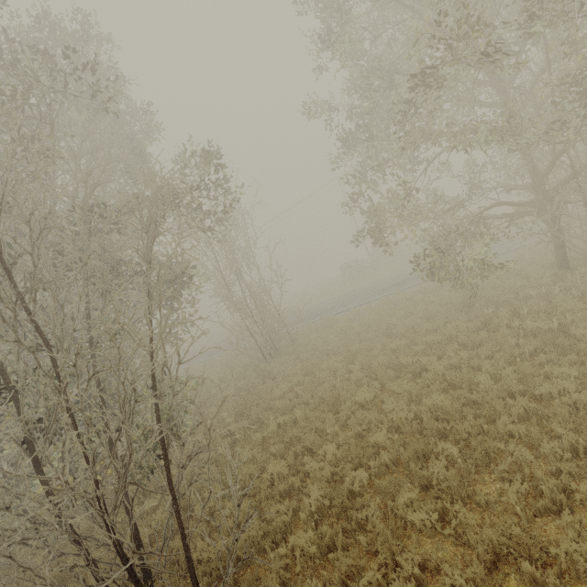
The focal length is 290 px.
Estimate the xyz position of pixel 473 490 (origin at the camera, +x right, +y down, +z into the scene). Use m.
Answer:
(3.19, 3.49, 5.20)

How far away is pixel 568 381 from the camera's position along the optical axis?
6004 mm

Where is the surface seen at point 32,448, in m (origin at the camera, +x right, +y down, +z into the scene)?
(-4.53, 2.70, 5.10)

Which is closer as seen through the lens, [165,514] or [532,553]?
[532,553]

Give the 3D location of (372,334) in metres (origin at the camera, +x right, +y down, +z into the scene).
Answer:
(3.86, 1.99, 14.29)

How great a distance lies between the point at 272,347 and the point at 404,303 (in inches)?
312

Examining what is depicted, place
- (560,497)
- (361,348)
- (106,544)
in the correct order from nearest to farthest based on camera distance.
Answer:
(560,497)
(106,544)
(361,348)

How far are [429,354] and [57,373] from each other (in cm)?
1004

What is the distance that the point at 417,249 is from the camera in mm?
34062

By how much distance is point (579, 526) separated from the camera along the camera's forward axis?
164 inches

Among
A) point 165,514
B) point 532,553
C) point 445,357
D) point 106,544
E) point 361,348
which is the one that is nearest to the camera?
point 532,553

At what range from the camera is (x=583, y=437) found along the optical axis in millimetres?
4953

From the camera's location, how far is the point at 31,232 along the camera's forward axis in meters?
4.59

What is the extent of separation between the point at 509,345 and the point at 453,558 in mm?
6072

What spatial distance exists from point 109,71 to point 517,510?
1929 cm

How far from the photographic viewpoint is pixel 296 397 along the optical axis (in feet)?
38.5

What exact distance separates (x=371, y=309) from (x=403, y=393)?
996 cm

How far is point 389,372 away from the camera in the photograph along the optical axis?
32.3 ft

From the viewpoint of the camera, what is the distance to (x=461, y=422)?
6.75 m

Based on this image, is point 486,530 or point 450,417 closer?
point 486,530

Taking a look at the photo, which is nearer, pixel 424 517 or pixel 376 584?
pixel 376 584

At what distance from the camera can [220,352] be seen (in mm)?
26703

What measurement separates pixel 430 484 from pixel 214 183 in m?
10.00
